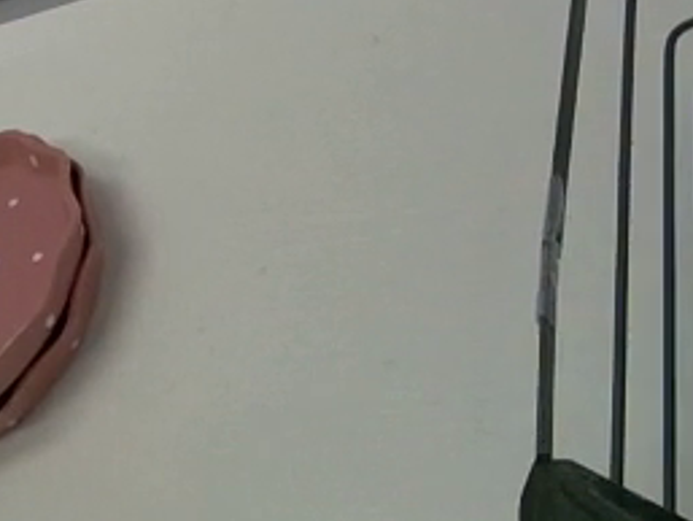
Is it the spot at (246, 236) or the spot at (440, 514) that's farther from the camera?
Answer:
spot at (246, 236)
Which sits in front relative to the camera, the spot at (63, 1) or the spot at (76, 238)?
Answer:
spot at (76, 238)
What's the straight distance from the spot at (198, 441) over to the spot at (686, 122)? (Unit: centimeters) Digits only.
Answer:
23.4
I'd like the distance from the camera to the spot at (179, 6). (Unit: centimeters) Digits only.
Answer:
61.0
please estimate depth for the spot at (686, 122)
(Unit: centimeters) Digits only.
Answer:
43.6
